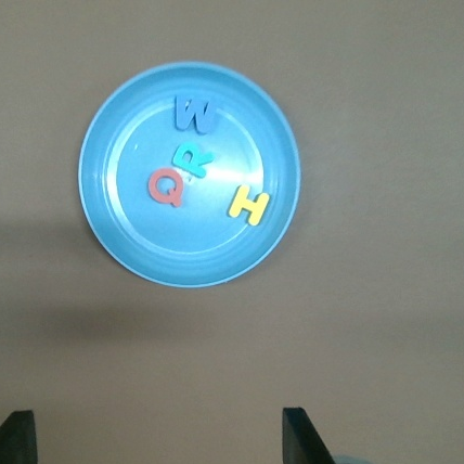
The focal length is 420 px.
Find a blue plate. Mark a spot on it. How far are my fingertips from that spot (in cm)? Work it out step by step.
Where the fingertips would meet: at (160, 414), depth ~ 16.4 cm
Blue plate: at (191, 165), depth ~ 38.3 cm
Forward = object depth - fingertip depth = 38.3 - 16.4 = 21.9 cm
Right of the fingertips ~ 1.4 cm
Down from the fingertips ~ -14.8 cm
Straight-line distance = sqrt(forward**2 + right**2 + down**2) = sqrt(21.9**2 + 1.4**2 + (-14.8)**2) = 26.5 cm
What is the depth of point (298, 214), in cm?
40.2
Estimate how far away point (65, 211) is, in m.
0.396
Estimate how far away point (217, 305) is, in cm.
41.2
